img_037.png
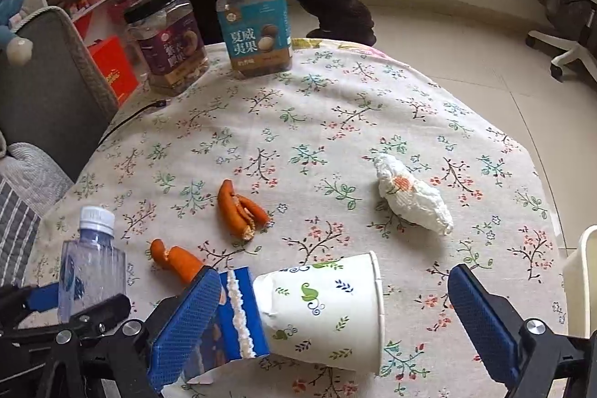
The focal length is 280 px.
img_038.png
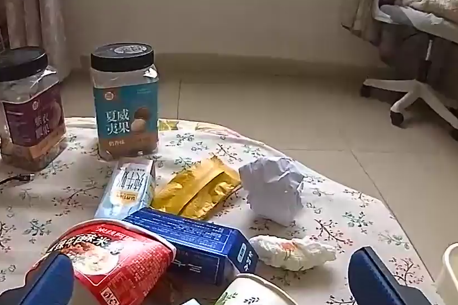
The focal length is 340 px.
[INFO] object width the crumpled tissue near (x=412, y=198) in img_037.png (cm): 4
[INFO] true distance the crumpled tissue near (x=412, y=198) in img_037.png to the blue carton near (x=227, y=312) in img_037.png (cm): 16
